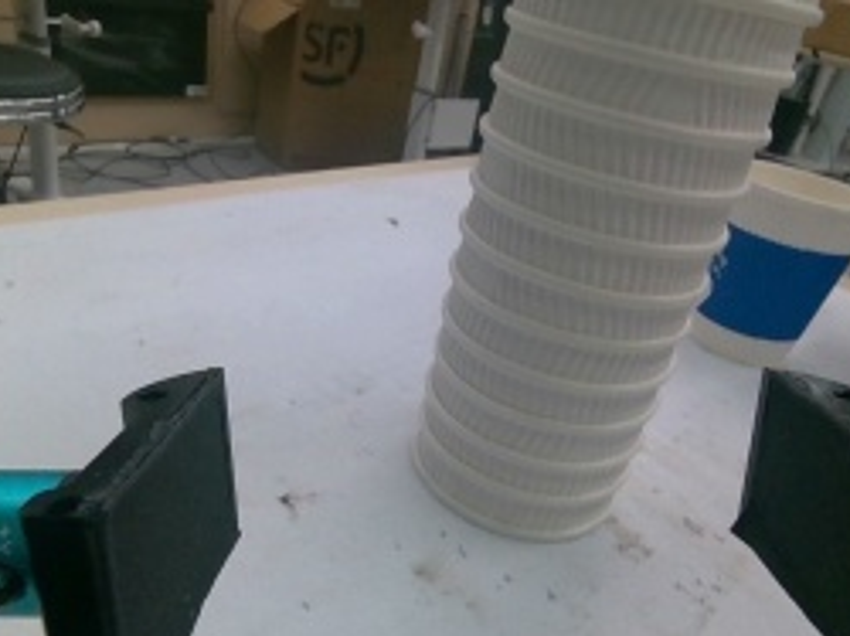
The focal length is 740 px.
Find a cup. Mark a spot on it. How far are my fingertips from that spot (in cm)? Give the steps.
Where the fingertips would meet: at (488, 456), depth ≈ 11.4 cm
Cup: at (804, 215), depth ≈ 35.2 cm
Ahead = object depth - fingertip depth = 35.2 - 11.4 = 23.8 cm
Right of the fingertips ≈ 17.2 cm
Down from the fingertips ≈ -10.0 cm
Straight-line distance = sqrt(ahead^2 + right^2 + down^2) = sqrt(23.8^2 + 17.2^2 + (-10.0)^2) = 31.0 cm
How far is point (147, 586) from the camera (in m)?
0.08
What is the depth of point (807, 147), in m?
4.69
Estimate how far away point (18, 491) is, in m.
0.08
